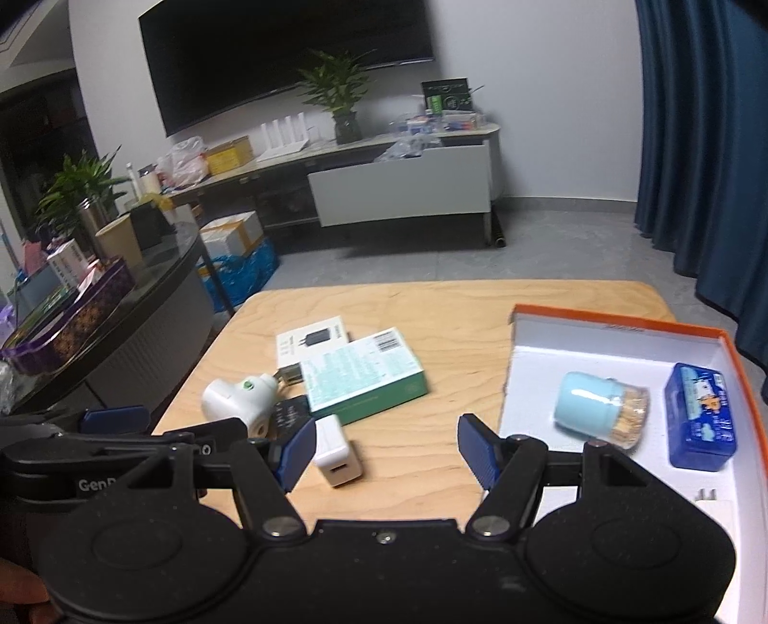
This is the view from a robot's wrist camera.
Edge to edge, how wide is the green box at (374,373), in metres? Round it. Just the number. 0.10
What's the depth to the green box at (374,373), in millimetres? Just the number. 306
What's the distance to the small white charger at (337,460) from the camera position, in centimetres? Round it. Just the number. 24
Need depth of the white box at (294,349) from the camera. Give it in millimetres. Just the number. 360
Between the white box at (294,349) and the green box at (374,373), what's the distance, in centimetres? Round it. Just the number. 10
